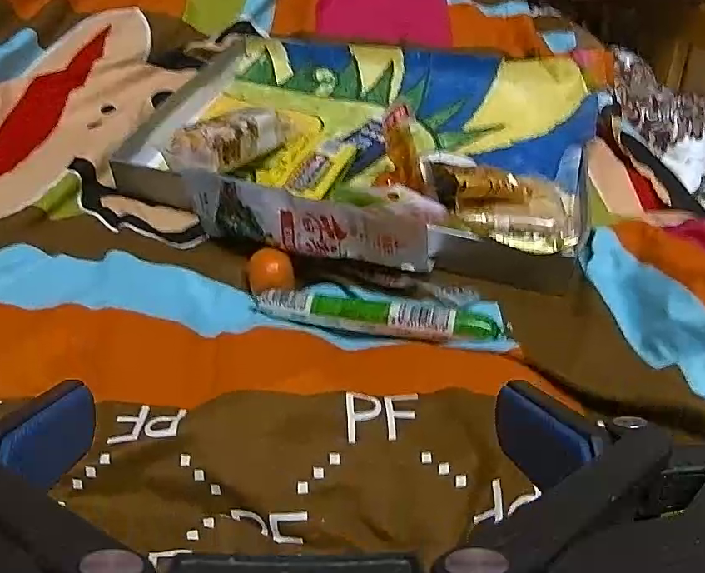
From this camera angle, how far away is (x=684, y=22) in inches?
26.20

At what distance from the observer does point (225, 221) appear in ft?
1.219

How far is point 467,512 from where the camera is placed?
22.1 centimetres

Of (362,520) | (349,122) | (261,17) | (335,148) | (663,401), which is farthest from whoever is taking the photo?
(261,17)

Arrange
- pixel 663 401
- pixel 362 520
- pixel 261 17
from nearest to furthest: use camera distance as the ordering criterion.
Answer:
pixel 362 520 < pixel 663 401 < pixel 261 17

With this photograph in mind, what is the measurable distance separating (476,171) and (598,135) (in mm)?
183

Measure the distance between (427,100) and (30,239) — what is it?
36.0cm

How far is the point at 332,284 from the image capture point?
14.53 inches

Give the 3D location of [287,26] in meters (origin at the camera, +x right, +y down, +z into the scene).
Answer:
(-0.064, -0.268, 0.601)

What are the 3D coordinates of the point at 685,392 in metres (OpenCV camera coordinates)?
(0.151, 0.050, 0.251)

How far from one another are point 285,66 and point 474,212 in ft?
0.979

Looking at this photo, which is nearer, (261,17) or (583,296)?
(583,296)

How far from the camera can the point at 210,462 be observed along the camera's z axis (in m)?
0.232

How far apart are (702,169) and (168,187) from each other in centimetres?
42.5

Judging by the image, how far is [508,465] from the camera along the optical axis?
0.228 m

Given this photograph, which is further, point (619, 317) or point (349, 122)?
point (349, 122)

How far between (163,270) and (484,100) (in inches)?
13.09

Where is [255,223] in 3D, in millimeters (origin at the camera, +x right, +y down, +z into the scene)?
(-56, -36, 357)

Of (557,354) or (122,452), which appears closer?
(122,452)

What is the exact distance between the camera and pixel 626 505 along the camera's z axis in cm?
7.4

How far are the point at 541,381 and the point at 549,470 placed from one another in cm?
19.0

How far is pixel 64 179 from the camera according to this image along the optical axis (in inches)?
16.51

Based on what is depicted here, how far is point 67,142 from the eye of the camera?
1.511 ft
